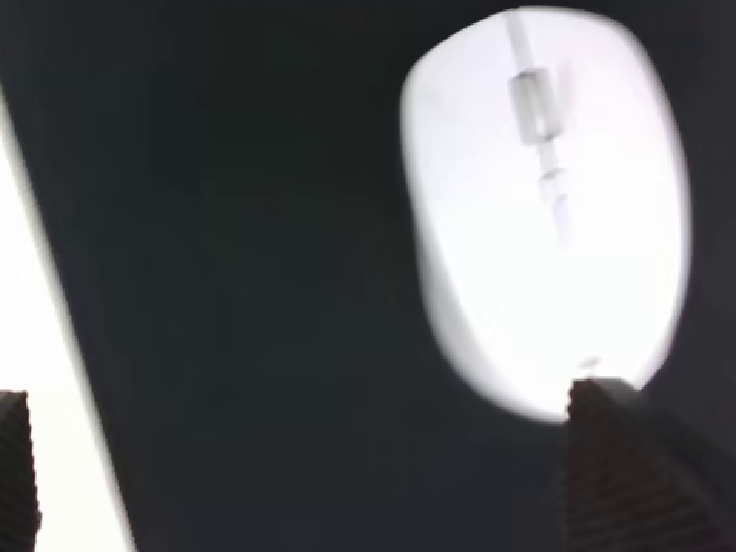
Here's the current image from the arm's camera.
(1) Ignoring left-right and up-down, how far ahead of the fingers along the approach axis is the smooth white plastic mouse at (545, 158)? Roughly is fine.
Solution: 0.10m
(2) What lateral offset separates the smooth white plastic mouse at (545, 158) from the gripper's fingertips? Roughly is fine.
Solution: 0.06m to the right
